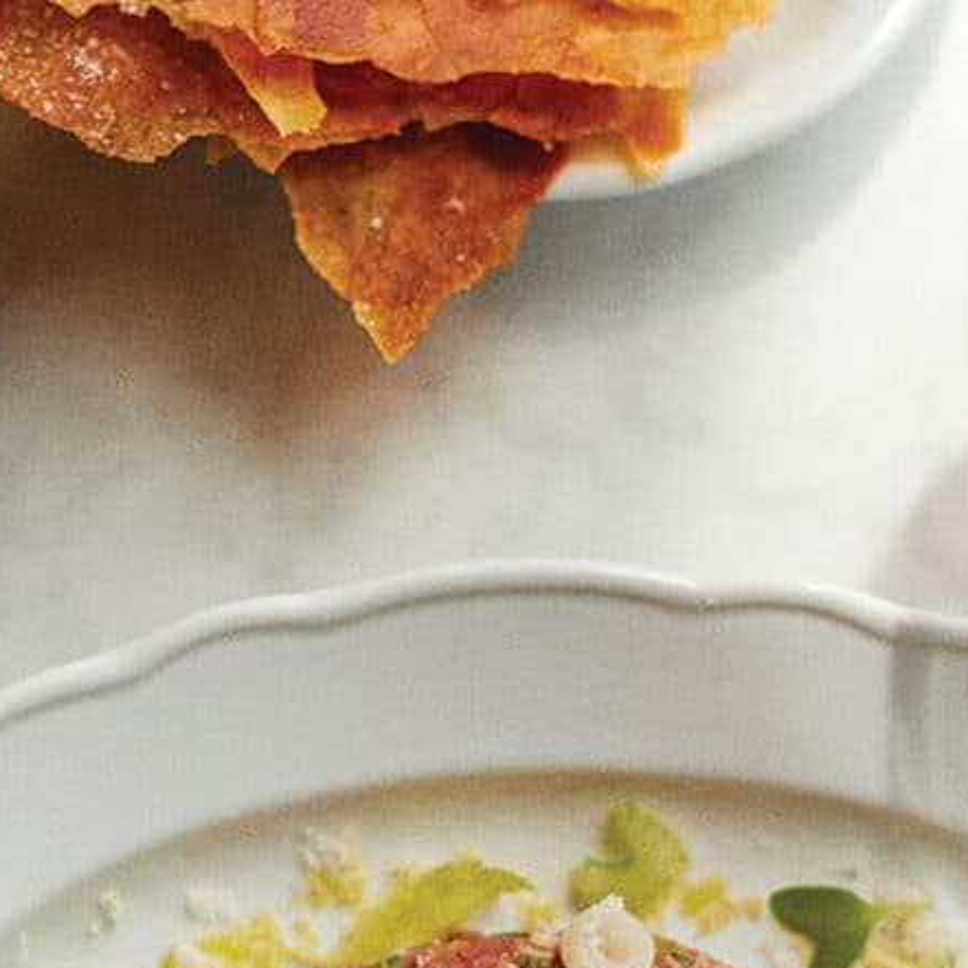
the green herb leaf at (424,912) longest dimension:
3.3 centimetres.
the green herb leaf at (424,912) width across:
1.1 centimetres.
